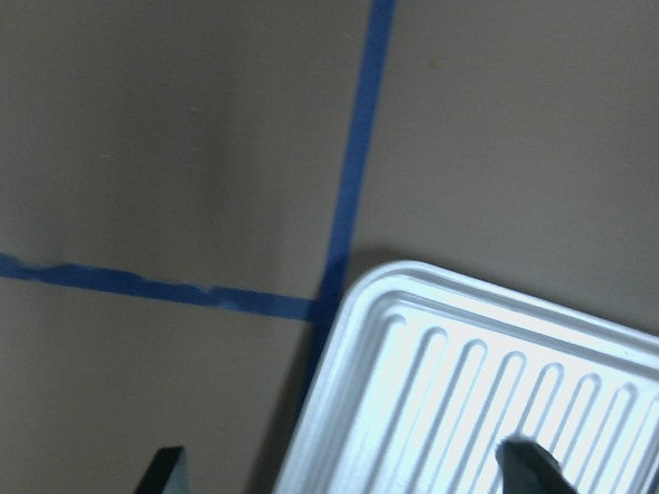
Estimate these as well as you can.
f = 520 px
### Estimate how far the white-silver ribbed tray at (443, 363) sits to the left or right of the gripper tips.
Roughly 5.1 centimetres to the right for the white-silver ribbed tray.

### how far forward along the gripper's axis is the white-silver ribbed tray relative to the finger tips
7.6 centimetres from the fingertips.

